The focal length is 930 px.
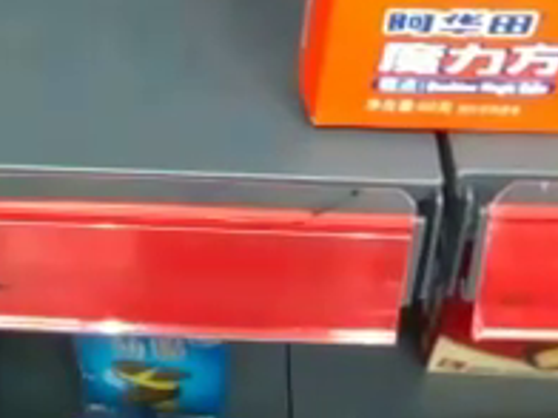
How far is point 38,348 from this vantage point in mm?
600

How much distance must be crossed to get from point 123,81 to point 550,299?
0.416 feet

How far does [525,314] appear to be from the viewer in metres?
0.251

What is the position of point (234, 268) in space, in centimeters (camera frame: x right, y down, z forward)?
(-1.2, 1.6, 23.9)

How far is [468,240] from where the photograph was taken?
0.242 m

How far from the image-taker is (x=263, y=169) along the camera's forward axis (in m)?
0.236

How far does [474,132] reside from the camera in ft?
0.812

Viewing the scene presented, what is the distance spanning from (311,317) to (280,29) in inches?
3.29

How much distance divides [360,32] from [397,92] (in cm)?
2.2

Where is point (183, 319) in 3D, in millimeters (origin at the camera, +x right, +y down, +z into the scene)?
(-26, 30, 246)

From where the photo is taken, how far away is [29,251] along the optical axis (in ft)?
0.760

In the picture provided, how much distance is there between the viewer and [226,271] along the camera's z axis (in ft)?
0.784

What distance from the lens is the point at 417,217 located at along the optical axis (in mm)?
237

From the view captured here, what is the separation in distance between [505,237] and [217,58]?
0.299 feet

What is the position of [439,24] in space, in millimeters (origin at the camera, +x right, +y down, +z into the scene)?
(36, -42, 221)

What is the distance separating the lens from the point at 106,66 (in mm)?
256
